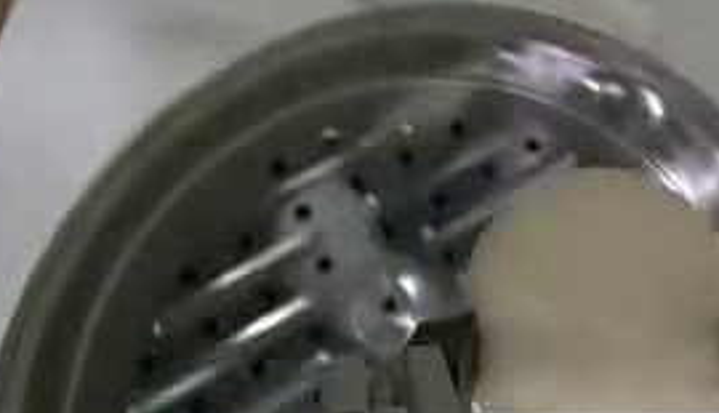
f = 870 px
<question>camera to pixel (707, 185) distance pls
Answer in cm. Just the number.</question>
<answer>33.0</answer>
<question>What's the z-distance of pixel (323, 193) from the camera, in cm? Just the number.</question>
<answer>38.1</answer>
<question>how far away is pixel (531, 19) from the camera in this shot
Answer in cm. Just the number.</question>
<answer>33.4</answer>
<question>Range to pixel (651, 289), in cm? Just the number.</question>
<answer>20.7</answer>
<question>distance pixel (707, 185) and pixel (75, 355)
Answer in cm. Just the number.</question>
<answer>24.2</answer>
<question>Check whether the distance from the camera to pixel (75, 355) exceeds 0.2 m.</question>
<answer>yep</answer>
